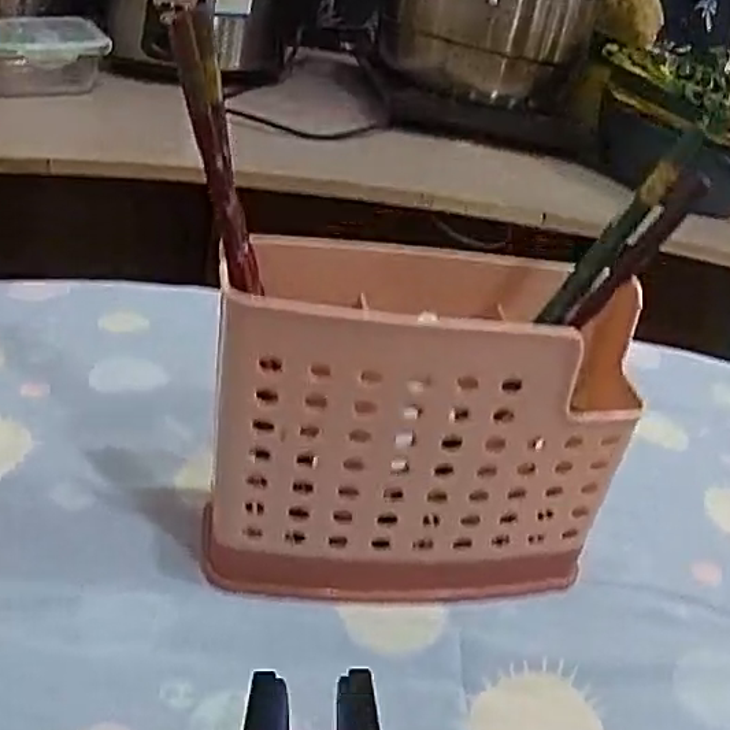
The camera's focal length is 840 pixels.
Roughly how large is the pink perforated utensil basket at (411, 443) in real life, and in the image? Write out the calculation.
Actual span ≈ 16.1 cm
Opposite edges: (413, 600), (438, 250)
Apparent span = sqrt((438 - 413)^2 + (600 - 250)^2) = 351 px
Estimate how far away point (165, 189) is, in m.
0.847
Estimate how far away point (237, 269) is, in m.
0.326
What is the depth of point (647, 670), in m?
0.372
